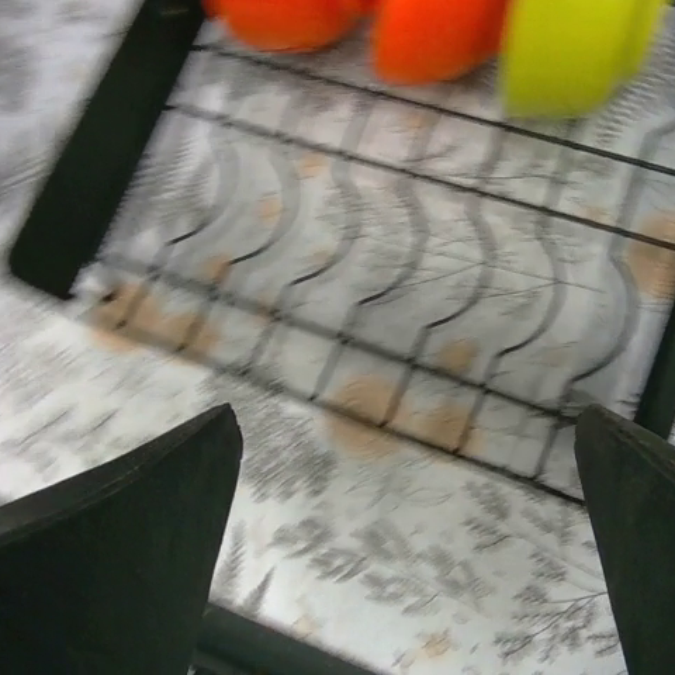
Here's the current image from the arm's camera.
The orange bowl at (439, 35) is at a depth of 248 mm.
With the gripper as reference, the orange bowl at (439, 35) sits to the right.
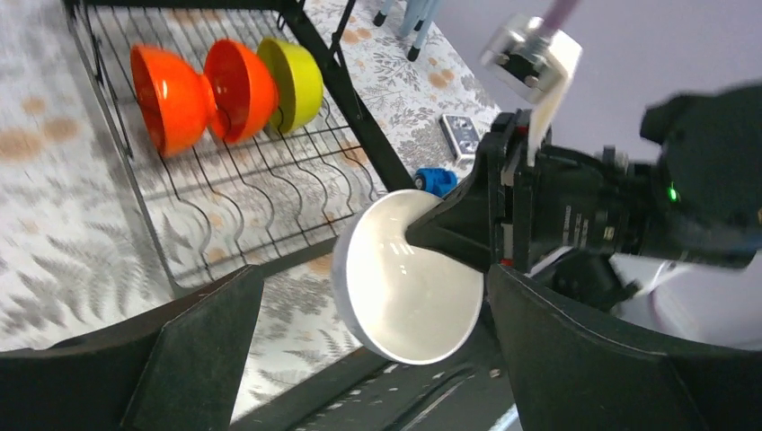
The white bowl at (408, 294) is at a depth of 302 mm.
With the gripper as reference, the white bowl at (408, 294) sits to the right.
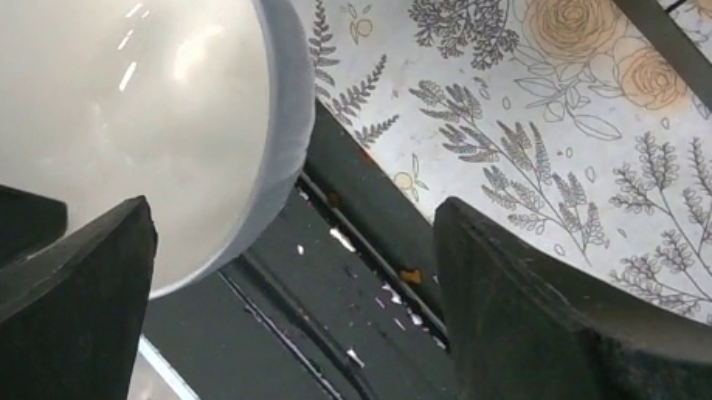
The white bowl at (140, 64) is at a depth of 238 mm.
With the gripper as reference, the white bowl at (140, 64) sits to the left.
